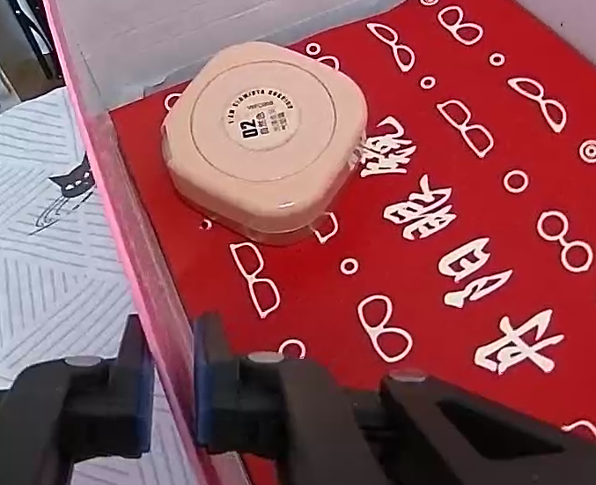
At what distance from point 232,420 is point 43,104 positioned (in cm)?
28.3

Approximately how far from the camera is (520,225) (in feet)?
0.791

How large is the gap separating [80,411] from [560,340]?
172 millimetres

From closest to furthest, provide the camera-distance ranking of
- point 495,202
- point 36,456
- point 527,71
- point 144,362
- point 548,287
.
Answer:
point 36,456
point 144,362
point 548,287
point 495,202
point 527,71

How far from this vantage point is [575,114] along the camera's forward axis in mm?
257

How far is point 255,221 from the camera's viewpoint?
0.796 ft

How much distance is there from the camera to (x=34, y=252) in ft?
0.917

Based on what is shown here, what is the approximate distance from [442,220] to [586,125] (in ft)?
0.248

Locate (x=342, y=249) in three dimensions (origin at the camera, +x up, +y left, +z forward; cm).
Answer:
(-0.3, -1.7, 25.4)

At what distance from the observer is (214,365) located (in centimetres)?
11.4

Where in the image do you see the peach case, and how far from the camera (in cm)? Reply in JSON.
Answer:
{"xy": [264, 152], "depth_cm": 24.8}

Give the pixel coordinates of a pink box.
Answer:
(123,197)

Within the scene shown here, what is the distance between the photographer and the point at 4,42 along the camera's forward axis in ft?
3.791

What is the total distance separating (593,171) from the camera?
24.2cm

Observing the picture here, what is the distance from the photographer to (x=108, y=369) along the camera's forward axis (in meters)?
0.111

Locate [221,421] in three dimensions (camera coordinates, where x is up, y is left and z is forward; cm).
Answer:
(-3.0, 1.2, 10.5)

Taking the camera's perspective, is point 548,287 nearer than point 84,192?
Yes

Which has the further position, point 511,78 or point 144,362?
point 511,78

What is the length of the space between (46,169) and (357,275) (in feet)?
0.543
